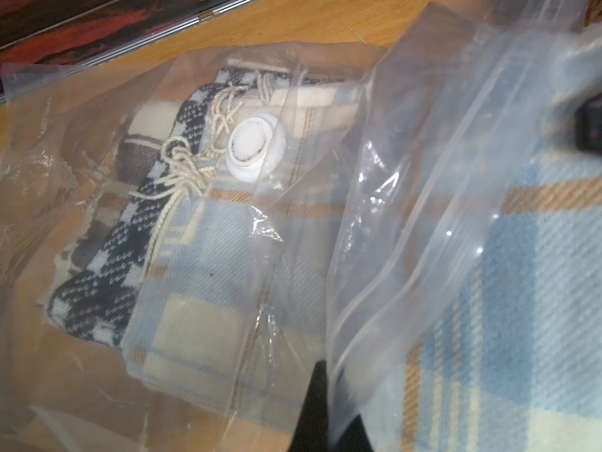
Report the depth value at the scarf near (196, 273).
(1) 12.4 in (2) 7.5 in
2
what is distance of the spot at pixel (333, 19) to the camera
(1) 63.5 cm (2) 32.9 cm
2
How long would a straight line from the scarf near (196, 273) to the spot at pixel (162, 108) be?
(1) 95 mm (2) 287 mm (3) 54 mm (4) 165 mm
4
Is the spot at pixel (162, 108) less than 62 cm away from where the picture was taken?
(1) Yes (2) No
1
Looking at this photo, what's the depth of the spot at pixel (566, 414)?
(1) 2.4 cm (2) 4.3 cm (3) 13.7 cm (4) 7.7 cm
4
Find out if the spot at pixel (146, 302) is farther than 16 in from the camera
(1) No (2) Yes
1
